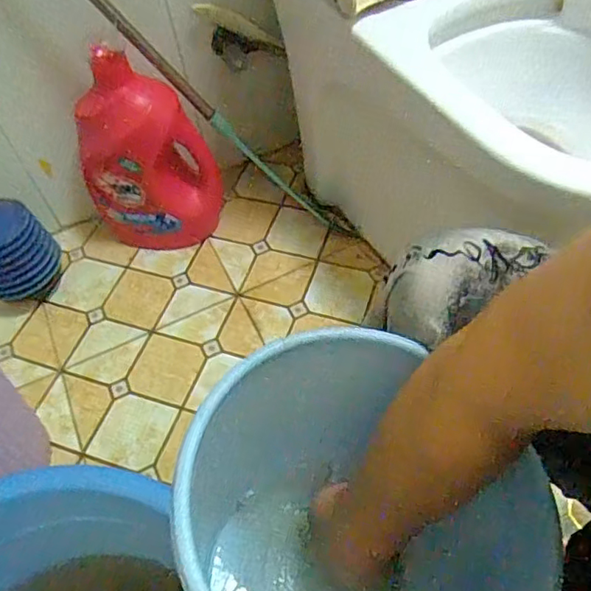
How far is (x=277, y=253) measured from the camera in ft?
3.27

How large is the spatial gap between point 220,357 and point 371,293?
26.7 cm

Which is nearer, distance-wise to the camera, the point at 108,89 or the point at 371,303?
the point at 108,89

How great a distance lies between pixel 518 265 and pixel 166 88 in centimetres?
64.6

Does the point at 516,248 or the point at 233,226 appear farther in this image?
the point at 233,226

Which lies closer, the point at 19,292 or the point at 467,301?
the point at 467,301

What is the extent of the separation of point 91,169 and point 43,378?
335mm

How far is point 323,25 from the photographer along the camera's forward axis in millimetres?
766

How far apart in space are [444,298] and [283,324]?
547 mm

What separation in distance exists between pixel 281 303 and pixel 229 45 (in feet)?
1.46

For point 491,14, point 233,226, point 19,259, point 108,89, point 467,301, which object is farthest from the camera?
point 233,226

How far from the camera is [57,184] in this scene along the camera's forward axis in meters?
0.99

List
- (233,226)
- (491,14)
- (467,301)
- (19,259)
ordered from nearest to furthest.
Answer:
(467,301), (491,14), (19,259), (233,226)

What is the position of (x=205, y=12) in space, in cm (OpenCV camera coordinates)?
(-14.2, -44.8, 88.0)

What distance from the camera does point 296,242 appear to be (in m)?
1.01

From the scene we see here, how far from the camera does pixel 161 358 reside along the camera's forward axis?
2.895 ft

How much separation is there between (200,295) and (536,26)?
63.1 cm

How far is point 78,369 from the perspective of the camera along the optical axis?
881mm

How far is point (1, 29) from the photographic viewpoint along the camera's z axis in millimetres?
792

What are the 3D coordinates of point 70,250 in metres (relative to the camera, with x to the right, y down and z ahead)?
(-0.419, -0.083, 1.036)

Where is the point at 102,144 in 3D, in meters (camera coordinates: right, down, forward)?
(-0.289, -0.227, 0.837)

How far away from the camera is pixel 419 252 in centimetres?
39.2

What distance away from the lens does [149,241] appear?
100.7cm
